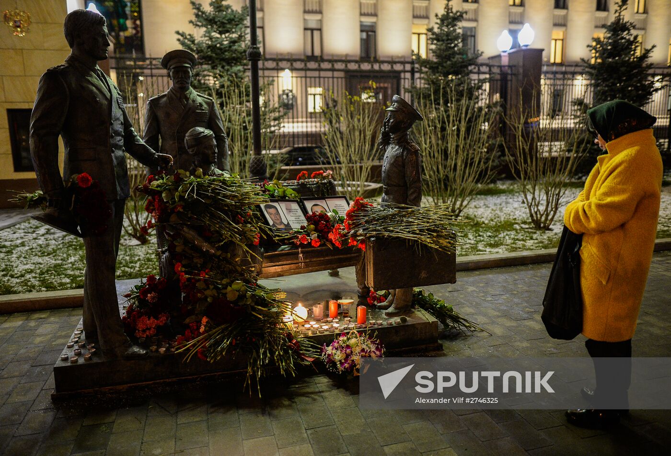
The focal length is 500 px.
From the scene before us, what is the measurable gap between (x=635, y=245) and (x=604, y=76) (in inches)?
629

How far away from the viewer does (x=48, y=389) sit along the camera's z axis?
3.97 metres

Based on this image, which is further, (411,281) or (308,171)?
(308,171)

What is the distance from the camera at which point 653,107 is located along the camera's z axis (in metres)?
25.2

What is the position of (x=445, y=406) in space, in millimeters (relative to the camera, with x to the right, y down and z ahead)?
(809, 1311, 3680)

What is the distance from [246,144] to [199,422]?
31.7 feet

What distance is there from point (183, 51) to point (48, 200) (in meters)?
2.06

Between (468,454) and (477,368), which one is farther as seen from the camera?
(477,368)

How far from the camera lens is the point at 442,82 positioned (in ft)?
40.6

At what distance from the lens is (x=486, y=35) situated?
2925 centimetres

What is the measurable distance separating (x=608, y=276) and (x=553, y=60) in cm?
3178

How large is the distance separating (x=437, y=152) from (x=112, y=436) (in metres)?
8.87

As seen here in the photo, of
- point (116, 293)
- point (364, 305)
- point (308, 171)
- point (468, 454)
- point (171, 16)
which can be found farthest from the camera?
point (171, 16)

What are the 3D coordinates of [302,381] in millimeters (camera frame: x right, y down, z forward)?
(-266, 1246, 4074)

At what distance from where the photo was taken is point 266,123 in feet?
39.5

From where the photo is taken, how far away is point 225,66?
1346 centimetres

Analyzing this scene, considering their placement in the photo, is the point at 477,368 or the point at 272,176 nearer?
the point at 477,368

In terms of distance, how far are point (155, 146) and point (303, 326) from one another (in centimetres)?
232

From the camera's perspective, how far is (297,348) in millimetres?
4105

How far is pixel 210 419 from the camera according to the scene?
11.6 feet

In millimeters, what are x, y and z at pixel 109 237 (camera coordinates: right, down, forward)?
(-1737, 72, 3854)

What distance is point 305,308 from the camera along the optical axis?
16.0ft

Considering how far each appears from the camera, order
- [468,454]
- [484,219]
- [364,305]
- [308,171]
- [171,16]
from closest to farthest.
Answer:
[468,454]
[364,305]
[484,219]
[308,171]
[171,16]
